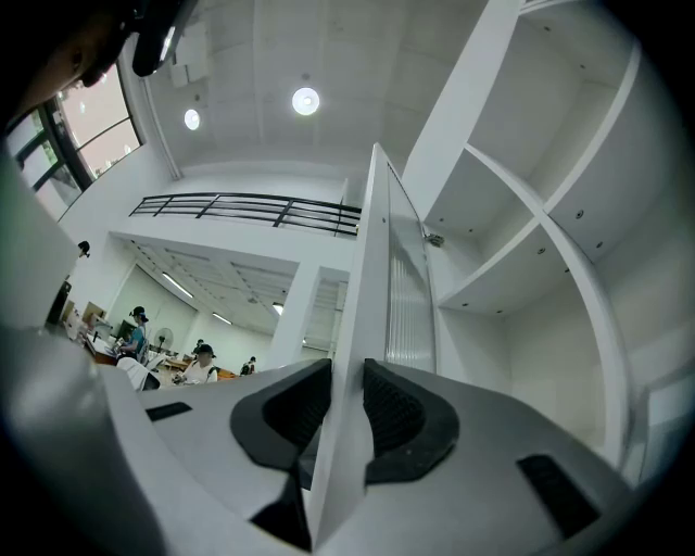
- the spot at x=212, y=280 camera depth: 304 cm
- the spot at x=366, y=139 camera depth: 275 cm
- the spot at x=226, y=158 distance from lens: 309 cm
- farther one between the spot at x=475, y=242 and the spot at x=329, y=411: the spot at x=475, y=242
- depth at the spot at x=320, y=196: 331 cm
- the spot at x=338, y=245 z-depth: 185 cm
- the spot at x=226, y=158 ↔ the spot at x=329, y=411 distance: 539 cm
